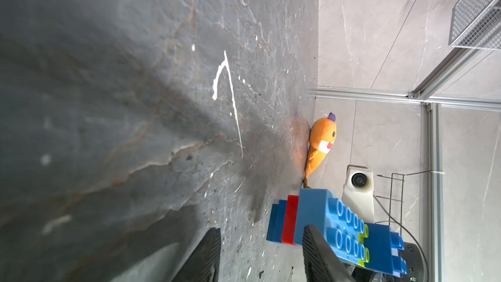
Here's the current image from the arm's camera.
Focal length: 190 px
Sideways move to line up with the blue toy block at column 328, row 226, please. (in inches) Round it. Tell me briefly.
Around 2 inches to the right.
